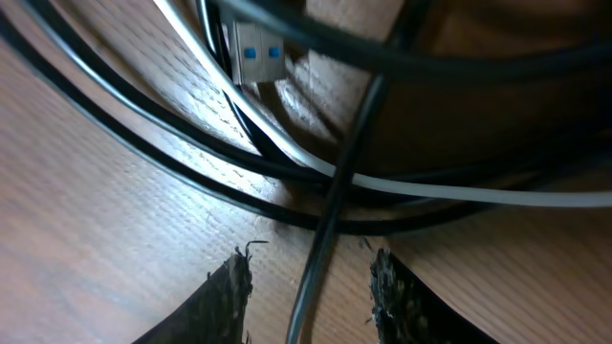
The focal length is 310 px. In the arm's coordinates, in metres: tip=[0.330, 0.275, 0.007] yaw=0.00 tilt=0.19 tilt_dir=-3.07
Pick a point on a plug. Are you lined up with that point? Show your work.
Plug: pixel (255, 46)
Going straight down, the gripper lands at: (310, 253)
Gap right in the image ≈ -0.014 m
Gap up in the image ≈ 0.067 m
Image right, in the arm's axes = (cos(yaw), sin(yaw)) = (cos(0.00), sin(0.00)) = (1.000, 0.000)
Image up, in the arm's axes = (-sin(yaw), cos(yaw)) = (0.000, 1.000)
Move = gap right × image right + gap up × image up = -0.014 × (1.000, 0.000) + 0.067 × (0.000, 1.000) = (-0.014, 0.067) m
New position = tip + move = (0.330, 0.275) + (-0.014, 0.067) = (0.316, 0.342) m
Length of the move = √((-0.014)² + 0.067²) = 0.068 m
Lined up (within 0.02 m)? 0.068 ≥ 0.02, so no
